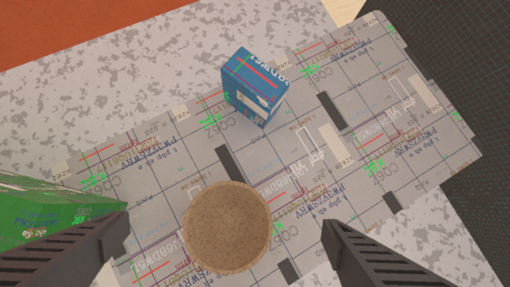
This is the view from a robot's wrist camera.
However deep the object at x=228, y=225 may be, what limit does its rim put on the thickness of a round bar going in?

83 millimeters.

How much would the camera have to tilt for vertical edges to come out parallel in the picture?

77°.

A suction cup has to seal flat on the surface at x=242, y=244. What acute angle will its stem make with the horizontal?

37°.

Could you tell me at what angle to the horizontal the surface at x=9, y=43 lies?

90°.

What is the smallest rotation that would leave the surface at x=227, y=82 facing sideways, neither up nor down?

0°.

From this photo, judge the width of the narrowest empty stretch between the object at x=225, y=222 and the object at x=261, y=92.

74 millimeters.

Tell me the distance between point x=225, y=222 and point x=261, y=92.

151 millimeters.

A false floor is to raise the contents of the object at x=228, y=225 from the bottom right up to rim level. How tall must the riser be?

34 millimeters.

